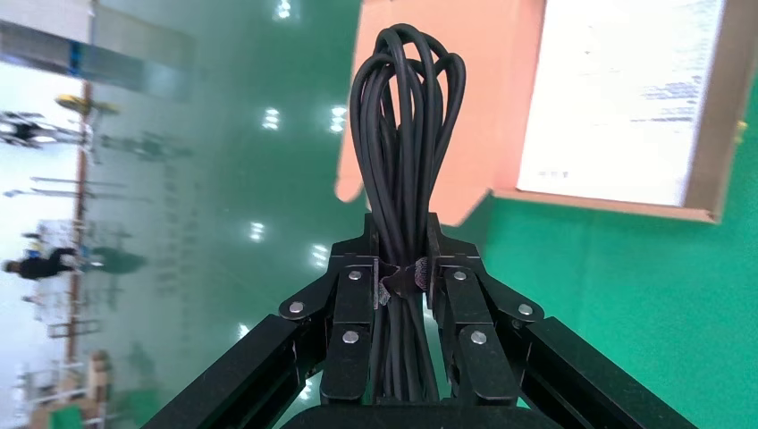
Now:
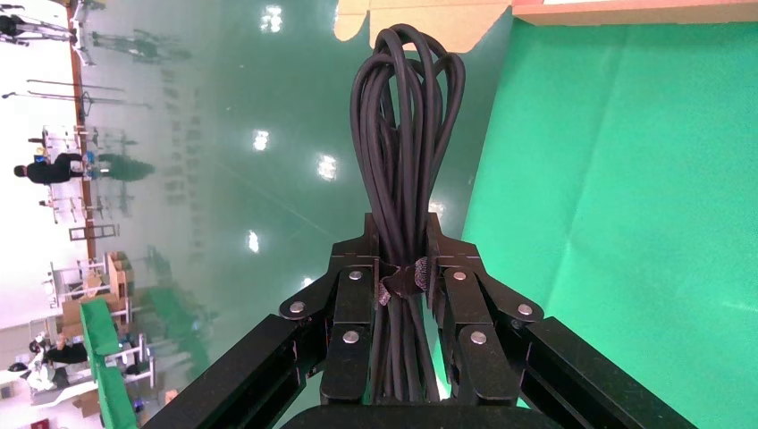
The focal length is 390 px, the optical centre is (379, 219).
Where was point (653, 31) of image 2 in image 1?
[615, 216]
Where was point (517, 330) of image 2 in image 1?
on the gripper
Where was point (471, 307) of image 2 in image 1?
on the gripper
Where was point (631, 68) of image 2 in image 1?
[600, 244]
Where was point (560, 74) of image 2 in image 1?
[538, 242]
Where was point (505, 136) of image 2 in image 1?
hidden
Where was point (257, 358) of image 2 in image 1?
on the gripper
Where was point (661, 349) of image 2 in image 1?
out of view
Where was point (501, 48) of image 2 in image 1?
[484, 213]
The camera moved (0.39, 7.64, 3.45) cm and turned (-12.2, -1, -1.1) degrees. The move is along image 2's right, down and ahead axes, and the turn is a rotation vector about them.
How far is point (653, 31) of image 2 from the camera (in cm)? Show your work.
Match in image 1: (615, 216)
Lens distortion: small
Corrected for the turn = (615, 216) rotated by (12.2, 1, 1.1) degrees = (631, 136)
Disparity in y = 136 - 31 = 105 px
Pixels from centre = 136 - 219 = -83 px
Depth = (focal length × move down - pixels from centre × move ahead) / disparity = (390 × 7.64 - (-83) × 3.45) / 105 = (2979.6 - (-286.35)) / 105 = 3265.95 / 105 = 31.1 cm
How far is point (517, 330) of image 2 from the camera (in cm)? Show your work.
Match in image 1: it moves with the camera, so can't triangulate
Estimated depth ≈ 10.4 cm
